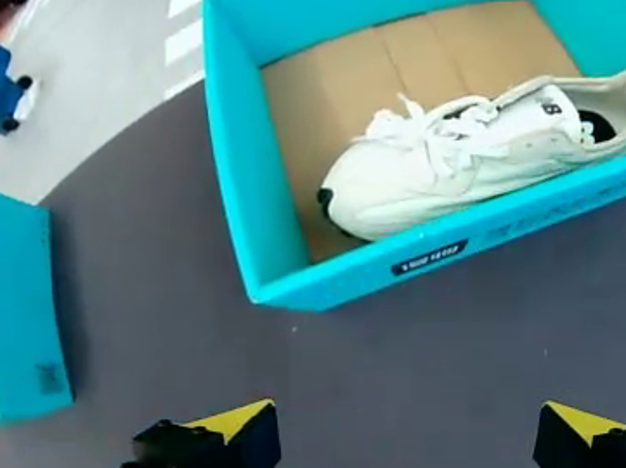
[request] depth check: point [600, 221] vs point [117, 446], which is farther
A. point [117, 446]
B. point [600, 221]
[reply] A
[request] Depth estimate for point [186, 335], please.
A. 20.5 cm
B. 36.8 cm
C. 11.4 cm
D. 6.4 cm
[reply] B
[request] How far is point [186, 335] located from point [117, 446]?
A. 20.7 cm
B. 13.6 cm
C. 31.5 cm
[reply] A
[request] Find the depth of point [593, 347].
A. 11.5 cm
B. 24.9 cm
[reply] B
